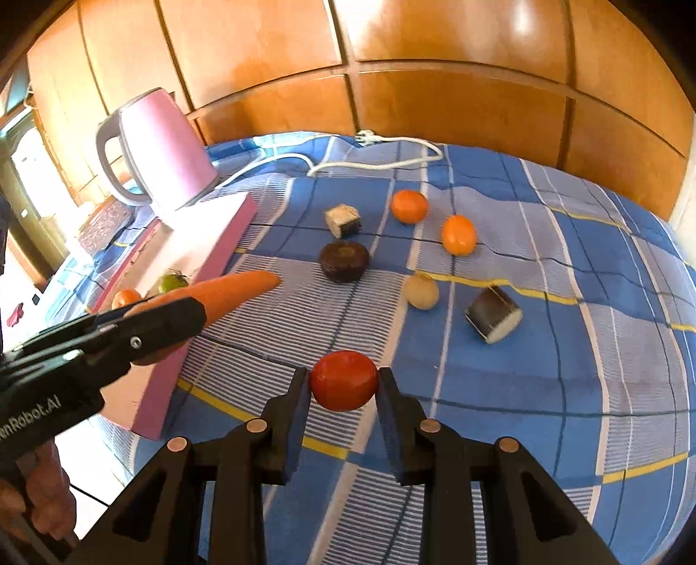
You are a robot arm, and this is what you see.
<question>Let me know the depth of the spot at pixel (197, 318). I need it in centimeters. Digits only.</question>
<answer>10.9</answer>
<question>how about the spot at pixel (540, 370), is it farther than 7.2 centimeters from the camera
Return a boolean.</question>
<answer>True</answer>
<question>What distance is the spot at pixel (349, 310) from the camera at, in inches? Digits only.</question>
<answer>8.3</answer>
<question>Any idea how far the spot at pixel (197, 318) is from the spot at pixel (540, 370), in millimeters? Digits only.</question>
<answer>213</answer>
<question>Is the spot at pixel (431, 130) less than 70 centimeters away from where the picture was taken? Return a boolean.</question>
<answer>True</answer>
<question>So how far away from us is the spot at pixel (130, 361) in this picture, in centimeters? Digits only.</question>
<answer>7.9</answer>
